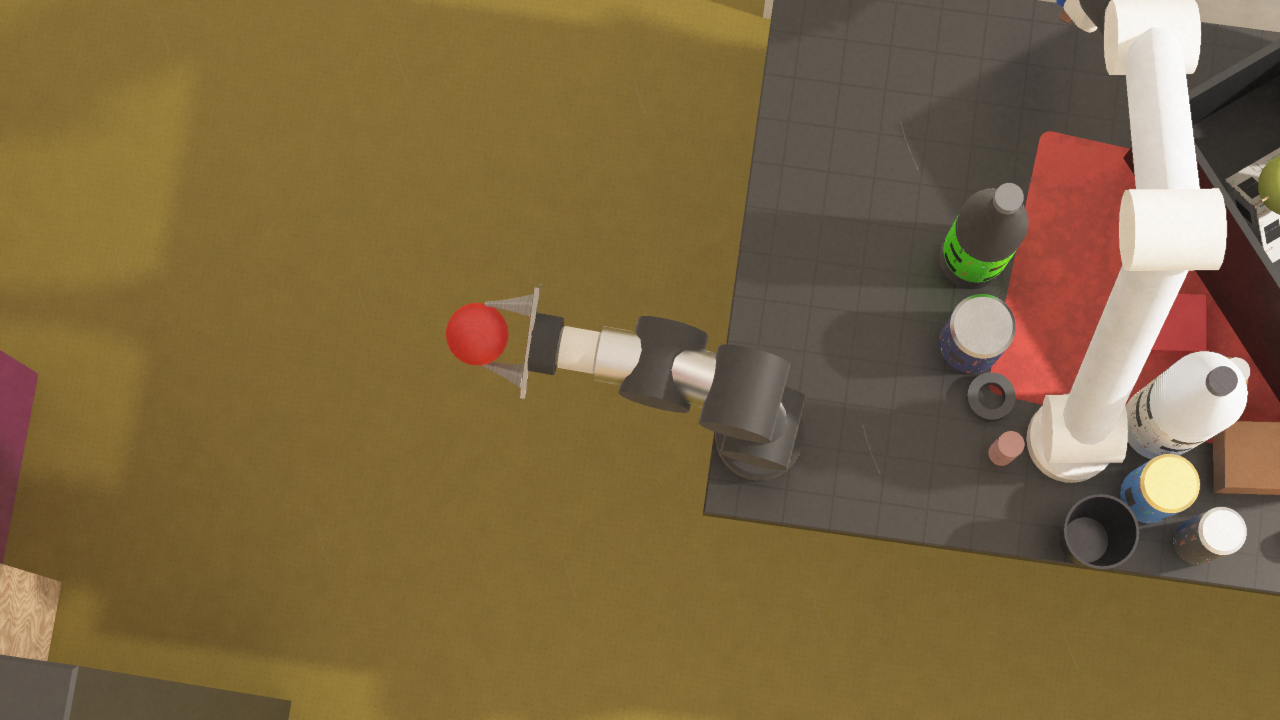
Am I right that the box at (1184, 326) is closer to the camera than the point at (413, 411), or not? Write 1 for yes and 0 for no. -> 1
When you look at this picture and think about how far things are from the camera, which would you say is nearer, the point at (1239, 642) or the can at (977, 333)? -> The can at (977, 333).
Which is nearer to us in this shot, the point at (795, 457) or the point at (660, 661)? -> The point at (795, 457), I think.
depth of the point at (550, 351) -> Maybe 2.46 m.
Give the range difference of the point at (484, 337) relative to the point at (1199, 251). -> Around 0.33 m, I think.
